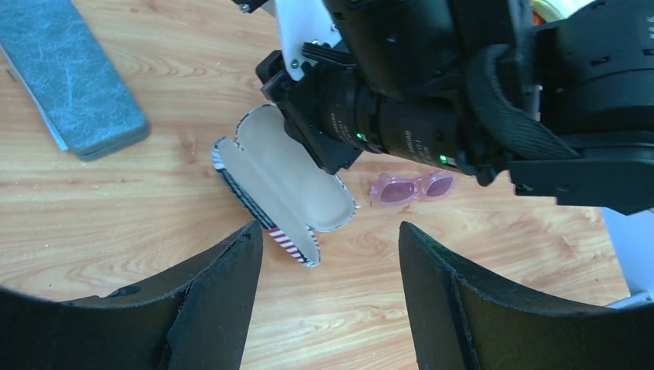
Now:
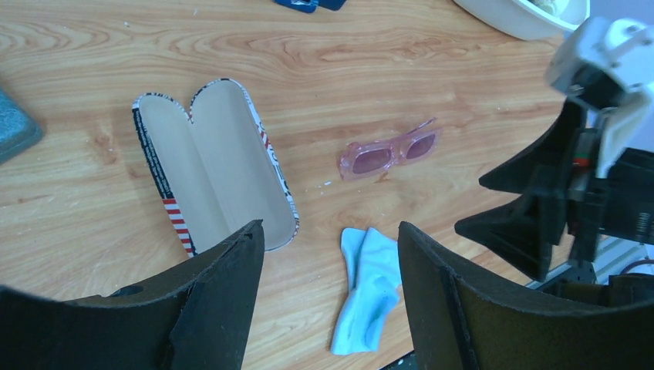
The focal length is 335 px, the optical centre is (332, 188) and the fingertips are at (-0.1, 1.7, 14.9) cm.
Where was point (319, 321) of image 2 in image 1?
[341, 326]
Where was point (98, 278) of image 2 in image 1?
[166, 252]
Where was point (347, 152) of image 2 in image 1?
[377, 181]
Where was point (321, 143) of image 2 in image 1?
[355, 173]
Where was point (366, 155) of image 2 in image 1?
[393, 186]
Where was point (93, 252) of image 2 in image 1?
[167, 230]
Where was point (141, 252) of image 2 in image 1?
[202, 237]
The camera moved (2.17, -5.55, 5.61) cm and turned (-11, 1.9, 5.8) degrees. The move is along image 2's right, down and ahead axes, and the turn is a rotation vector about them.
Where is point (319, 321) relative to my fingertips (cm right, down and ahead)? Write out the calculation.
Match in image 1: (341, 326)
Lens distortion: small
Without the rotation = (341, 326) rotated by (11, -1.9, -5.8) degrees = (340, 255)
Parallax in y = 255 - 321 = -66 px
Pixels from centre = 255 - 188 = 67 px
Depth = (focal length * move down - pixels from centre * move ahead) / parallax = (335 * (-5.55) - 67 * 5.61) / (-66) = (-1859.25 - 375.87) / (-66) = -2235.12 / (-66) = 33.9 cm
Right of the camera = (x - centre x) * depth / focal length = (319 - 332) * 33.9 / 335 = -1.3 cm
Down from the camera = (y - centre y) * depth / focal length = (321 - 188) * 33.9 / 335 = 13.5 cm
From the fingertips = (right, down, depth) - fingertips = (-1.3, 13.5, 33.9) - (-0.1, 1.7, 14.9) = (-1.2, 11.8, 19.0) cm
Between the fingers? no
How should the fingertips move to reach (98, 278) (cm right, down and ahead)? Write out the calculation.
Match in image 1: (166, 252)
Lens distortion: small
Without the rotation = (166, 252) rotated by (11, -1.9, -5.8) degrees = (160, 204)
Parallax in y = 204 - 278 = -74 px
Pixels from centre = 204 - 188 = 16 px
Depth = (focal length * move down - pixels from centre * move ahead) / parallax = (335 * (-5.55) - 16 * 5.61) / (-74) = (-1859.25 - 89.76) / (-74) = -1949.01 / (-74) = 26.3 cm
Right of the camera ~ -18.7 cm
Down from the camera ~ 7.2 cm
From the fingertips = (right, down, depth) - fingertips = (-18.7, 7.2, 26.3) - (-0.1, 1.7, 14.9) = (-18.6, 5.5, 11.4) cm
Between the fingers? no
